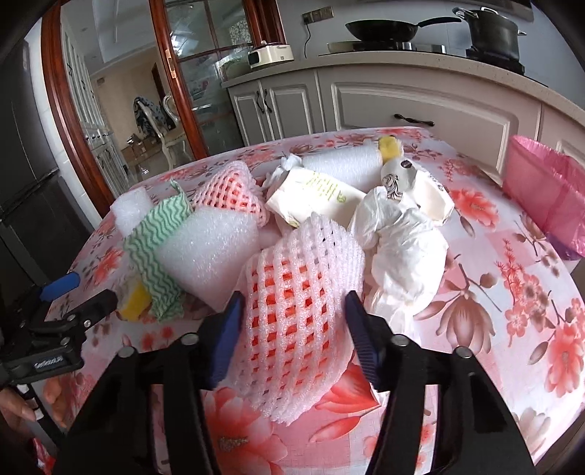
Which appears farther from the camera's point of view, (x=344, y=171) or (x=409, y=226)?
(x=344, y=171)

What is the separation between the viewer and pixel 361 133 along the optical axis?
1.409 ft

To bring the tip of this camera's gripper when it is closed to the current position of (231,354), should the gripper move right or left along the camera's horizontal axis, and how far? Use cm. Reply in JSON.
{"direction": "left", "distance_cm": 2.7}

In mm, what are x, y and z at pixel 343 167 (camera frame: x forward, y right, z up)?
(231, 54, 81)

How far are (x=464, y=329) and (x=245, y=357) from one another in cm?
15.3

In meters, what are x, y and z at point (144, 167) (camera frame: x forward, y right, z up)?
(3.393, -2.805, 1.391)

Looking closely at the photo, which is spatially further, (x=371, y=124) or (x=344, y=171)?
(x=371, y=124)

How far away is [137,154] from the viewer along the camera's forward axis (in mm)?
3811

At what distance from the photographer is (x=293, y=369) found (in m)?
0.09

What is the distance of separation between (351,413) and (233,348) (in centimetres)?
8.7

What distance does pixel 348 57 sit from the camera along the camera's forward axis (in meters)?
0.50

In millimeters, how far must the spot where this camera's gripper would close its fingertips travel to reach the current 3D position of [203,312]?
99

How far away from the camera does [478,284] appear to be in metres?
0.14

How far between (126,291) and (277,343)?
0.551 ft

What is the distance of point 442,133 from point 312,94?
0.51 m

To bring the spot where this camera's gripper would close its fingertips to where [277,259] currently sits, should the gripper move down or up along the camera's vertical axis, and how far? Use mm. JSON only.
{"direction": "up", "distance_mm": 28}

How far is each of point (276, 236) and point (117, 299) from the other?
16.7 cm

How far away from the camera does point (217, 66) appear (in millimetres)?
1152

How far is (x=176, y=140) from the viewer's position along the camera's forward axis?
2.16 metres

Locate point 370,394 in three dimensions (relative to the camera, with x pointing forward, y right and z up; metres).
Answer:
(0.112, 0.048, -0.096)

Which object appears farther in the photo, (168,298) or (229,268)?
(168,298)

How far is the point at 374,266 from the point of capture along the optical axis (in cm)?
13.5

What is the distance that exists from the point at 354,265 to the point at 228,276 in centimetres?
8.5

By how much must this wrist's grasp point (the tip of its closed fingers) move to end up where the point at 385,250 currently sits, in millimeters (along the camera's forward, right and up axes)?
(2, 55, 31)

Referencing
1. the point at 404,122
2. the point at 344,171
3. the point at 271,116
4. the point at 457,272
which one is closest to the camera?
the point at 457,272

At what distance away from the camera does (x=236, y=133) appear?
1536mm

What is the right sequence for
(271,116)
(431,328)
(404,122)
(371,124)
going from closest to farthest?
1. (431,328)
2. (404,122)
3. (371,124)
4. (271,116)
